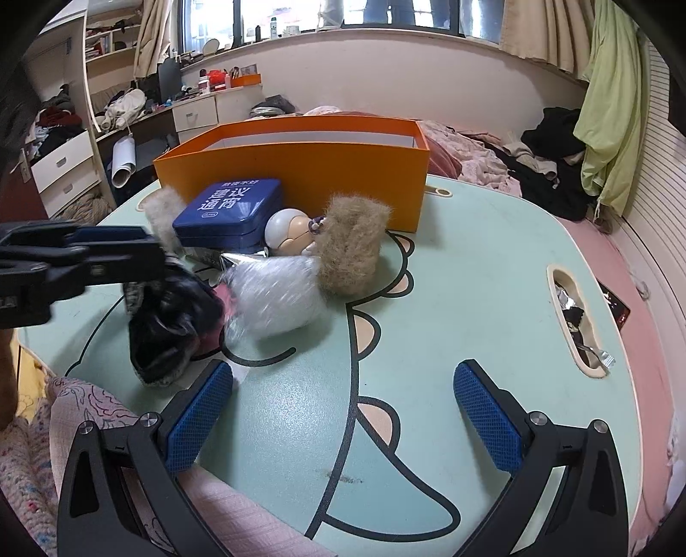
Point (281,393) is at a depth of 11 cm.
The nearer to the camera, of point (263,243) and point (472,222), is point (263,243).
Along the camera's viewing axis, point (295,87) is 118 cm out.
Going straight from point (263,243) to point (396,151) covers 10 cm.
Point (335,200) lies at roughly 14 cm from the camera.
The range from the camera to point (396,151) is 15 cm.
